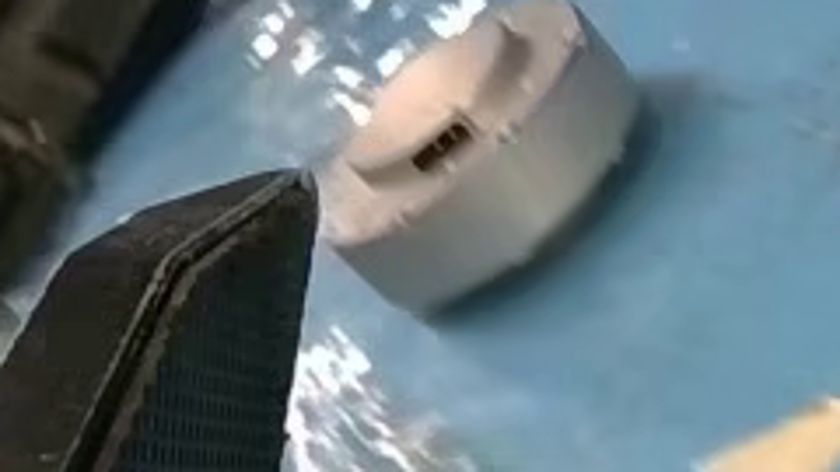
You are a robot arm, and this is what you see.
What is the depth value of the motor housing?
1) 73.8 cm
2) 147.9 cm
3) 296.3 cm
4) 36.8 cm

4) 36.8 cm

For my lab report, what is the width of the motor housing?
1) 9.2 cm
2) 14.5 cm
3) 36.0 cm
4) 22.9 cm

1) 9.2 cm

